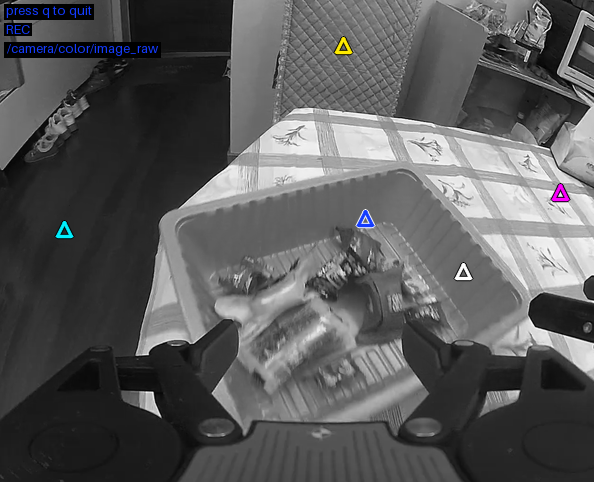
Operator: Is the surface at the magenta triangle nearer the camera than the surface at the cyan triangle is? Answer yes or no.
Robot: yes
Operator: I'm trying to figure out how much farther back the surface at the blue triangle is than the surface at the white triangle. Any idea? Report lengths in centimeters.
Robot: 6.1 centimeters
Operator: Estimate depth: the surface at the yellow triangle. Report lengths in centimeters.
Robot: 100.3 centimeters
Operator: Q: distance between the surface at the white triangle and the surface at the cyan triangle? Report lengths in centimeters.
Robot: 151.3 centimeters
